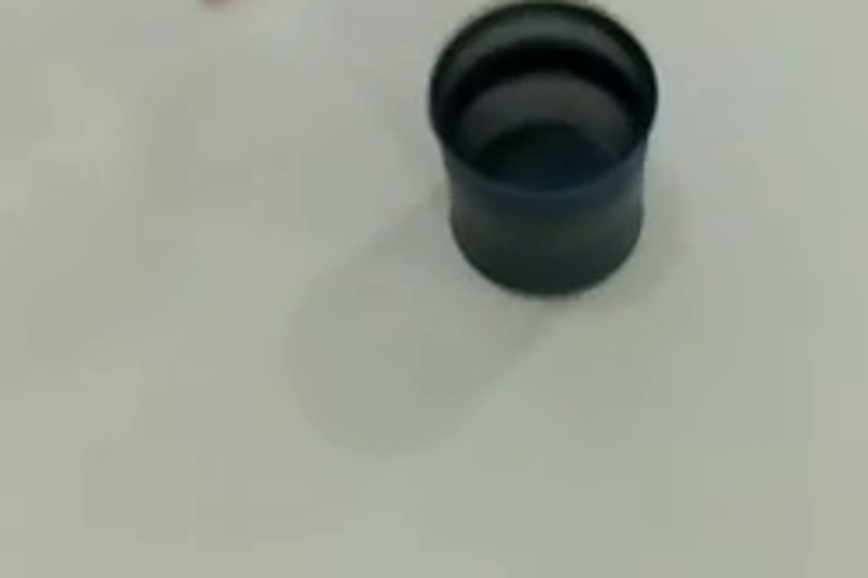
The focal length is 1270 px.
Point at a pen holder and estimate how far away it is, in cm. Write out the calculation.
Position in the image: (540, 85)
Edges: (519, 289), (554, 0)
Span in pixels = sqrt((554 - 519)^2 + (289 - 0)^2) = 291 px
Physical span: about 11.7 cm
Depth = focal length * physical span / span in pixels = 1270 * 11.7 / 291 = 51.1 cm
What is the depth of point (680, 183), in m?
0.541
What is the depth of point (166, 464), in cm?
51.8
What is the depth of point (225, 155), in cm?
56.0
